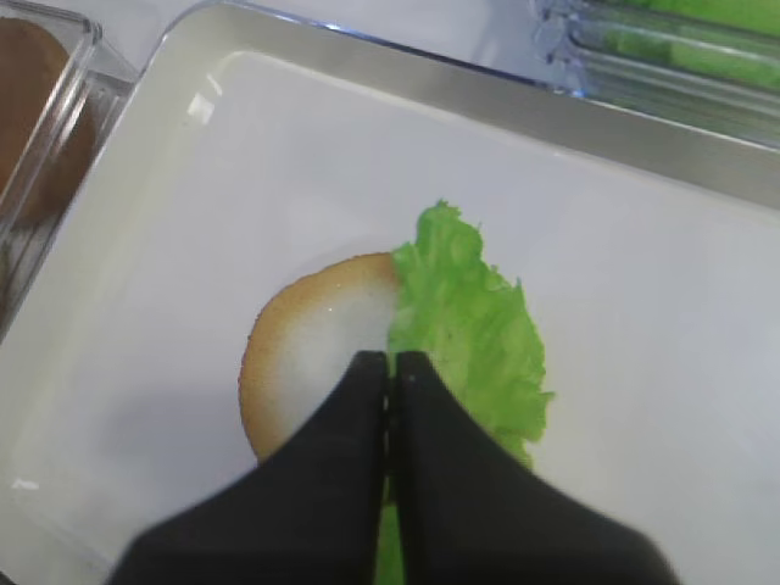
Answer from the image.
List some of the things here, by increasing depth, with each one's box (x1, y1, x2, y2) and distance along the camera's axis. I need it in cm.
1. clear plastic container: [537, 0, 780, 147]; 17.9 cm
2. brown patty: [239, 254, 397, 458]; 22.3 cm
3. clear plastic container: [0, 0, 136, 340]; 26.6 cm
4. brown patty: [0, 18, 95, 225]; 26.6 cm
5. white tray: [0, 5, 780, 585]; 27.3 cm

